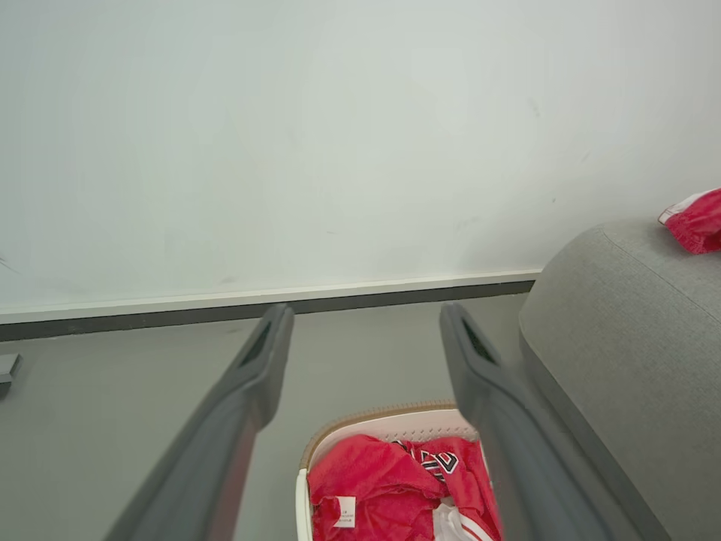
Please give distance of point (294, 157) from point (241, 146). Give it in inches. about 3.3 in
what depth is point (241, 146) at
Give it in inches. about 22.7 in
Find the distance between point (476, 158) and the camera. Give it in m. about 0.690 m
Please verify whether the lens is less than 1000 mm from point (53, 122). yes
